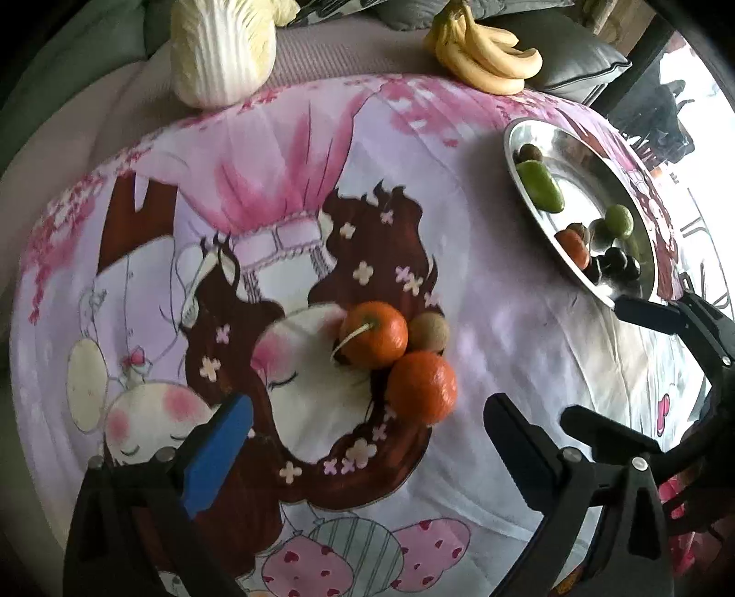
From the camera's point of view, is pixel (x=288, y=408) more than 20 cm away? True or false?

False.

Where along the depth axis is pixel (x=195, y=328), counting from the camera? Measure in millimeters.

It's 152 mm away.

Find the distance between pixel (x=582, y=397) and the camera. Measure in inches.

The camera is 6.9 in from pixel (x=582, y=397).

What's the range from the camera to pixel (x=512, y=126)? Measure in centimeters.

I'd say 20.4 cm.

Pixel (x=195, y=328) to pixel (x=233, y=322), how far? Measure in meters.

0.026 m or so.

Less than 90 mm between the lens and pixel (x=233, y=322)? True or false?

False.

